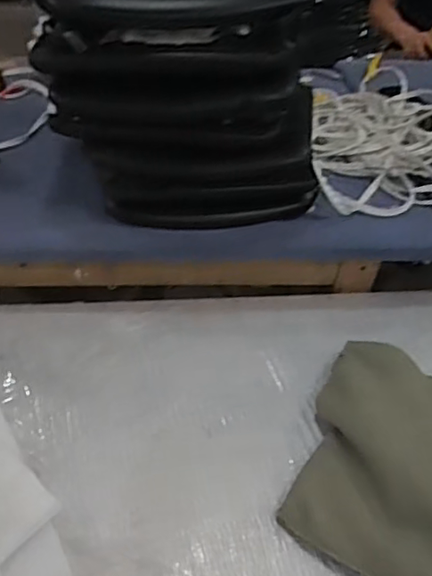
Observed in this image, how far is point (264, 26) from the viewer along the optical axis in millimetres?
996

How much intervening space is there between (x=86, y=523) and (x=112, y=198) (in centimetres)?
66.7

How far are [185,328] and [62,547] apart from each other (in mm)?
531

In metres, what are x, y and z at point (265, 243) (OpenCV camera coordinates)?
(0.099, -0.082, 1.209)

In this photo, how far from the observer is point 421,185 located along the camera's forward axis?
4.316 feet

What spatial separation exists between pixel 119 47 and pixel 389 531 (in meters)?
0.86

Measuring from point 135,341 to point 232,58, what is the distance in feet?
1.65

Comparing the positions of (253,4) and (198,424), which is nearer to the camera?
(198,424)

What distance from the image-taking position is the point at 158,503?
0.79 m

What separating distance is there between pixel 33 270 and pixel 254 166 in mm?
492

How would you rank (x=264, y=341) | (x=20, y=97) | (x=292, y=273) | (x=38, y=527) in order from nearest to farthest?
1. (x=38, y=527)
2. (x=264, y=341)
3. (x=292, y=273)
4. (x=20, y=97)

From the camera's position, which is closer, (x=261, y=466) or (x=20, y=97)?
(x=261, y=466)

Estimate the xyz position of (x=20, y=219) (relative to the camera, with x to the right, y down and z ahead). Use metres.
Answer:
(-0.419, -0.139, 1.173)

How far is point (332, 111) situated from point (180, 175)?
621 millimetres

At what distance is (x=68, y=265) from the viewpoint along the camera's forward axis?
116.6 centimetres

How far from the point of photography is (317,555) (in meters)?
0.74

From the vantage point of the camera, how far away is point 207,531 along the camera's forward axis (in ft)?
2.48

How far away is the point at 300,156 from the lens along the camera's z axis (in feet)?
3.80

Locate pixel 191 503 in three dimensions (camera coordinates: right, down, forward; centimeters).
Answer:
(-3.7, 33.4, 79.1)

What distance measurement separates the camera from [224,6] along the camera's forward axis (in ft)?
3.32

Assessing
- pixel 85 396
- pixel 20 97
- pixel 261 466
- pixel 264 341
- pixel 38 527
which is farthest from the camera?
pixel 20 97

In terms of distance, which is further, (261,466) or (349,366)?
(349,366)

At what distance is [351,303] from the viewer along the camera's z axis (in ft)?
4.22
